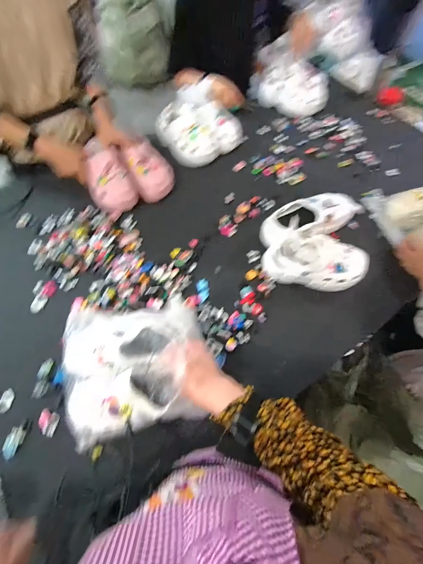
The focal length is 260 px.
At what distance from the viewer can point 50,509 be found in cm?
43.3

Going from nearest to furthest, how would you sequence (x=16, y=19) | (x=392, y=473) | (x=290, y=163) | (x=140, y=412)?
(x=140, y=412)
(x=16, y=19)
(x=392, y=473)
(x=290, y=163)

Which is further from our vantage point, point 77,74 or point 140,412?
point 77,74

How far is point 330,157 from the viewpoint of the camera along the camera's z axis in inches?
37.51

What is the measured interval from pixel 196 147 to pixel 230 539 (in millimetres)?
939

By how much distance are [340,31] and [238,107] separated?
0.901 m

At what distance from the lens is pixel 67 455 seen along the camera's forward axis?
493 millimetres

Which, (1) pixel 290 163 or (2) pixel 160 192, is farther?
(1) pixel 290 163

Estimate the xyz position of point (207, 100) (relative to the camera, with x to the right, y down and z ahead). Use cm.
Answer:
(-1.5, -63.9, 91.3)

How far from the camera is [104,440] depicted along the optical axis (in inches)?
19.39

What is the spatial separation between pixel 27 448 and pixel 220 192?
0.838 meters

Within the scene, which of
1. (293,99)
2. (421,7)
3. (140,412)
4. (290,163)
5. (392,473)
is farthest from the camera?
(421,7)

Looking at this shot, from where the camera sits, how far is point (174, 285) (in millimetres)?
678

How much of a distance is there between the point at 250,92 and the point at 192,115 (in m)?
0.627

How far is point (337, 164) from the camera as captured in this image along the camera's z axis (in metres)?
0.963

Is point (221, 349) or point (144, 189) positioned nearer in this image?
point (221, 349)

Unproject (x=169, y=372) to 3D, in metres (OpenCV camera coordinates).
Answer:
(-0.072, 0.153, 0.437)

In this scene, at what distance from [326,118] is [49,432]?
4.634ft

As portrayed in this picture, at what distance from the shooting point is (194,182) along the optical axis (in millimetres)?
883

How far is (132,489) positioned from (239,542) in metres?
0.319

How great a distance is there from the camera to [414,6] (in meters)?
1.524

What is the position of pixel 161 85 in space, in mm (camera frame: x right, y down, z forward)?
(-453, -1765, 2333)

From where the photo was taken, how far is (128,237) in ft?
2.453
